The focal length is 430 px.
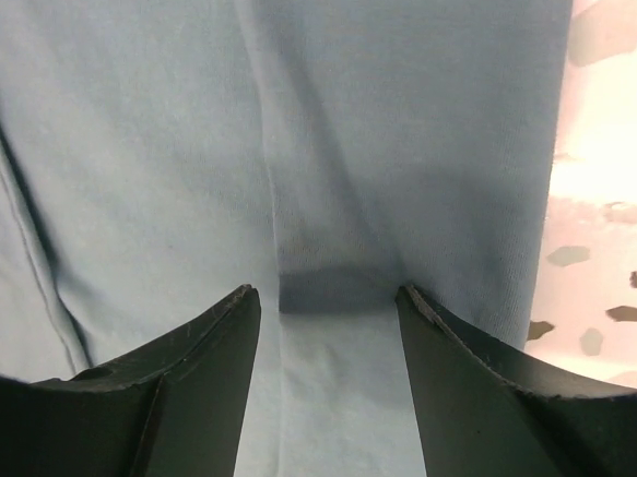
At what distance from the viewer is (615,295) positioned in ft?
0.421

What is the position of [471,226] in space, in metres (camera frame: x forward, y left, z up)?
(0.131, -0.047, 0.004)

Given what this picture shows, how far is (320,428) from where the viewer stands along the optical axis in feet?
0.626

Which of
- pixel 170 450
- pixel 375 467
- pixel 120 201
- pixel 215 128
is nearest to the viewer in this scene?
pixel 170 450

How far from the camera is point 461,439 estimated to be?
3.19 inches

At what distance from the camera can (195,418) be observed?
83mm

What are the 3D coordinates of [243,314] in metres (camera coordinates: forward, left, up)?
(0.125, 0.022, -0.022)

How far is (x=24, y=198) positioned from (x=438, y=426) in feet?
0.597

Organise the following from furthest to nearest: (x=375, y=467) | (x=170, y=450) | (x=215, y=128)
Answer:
1. (x=375, y=467)
2. (x=215, y=128)
3. (x=170, y=450)

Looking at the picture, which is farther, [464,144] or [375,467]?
[375,467]

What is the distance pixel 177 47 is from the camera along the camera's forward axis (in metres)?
0.135

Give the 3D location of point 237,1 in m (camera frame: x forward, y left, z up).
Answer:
(0.124, 0.023, 0.068)

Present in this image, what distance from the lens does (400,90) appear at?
0.396 feet

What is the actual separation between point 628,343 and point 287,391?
12.9 cm

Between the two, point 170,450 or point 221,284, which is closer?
point 170,450

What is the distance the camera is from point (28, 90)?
159 millimetres

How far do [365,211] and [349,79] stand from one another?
4.1cm

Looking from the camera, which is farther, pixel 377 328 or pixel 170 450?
pixel 377 328

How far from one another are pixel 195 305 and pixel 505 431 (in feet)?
0.465

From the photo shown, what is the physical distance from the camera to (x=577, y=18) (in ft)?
0.335

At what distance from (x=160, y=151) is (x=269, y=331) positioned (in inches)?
3.13

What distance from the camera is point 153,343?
0.094 m

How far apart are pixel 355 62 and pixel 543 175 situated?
62mm
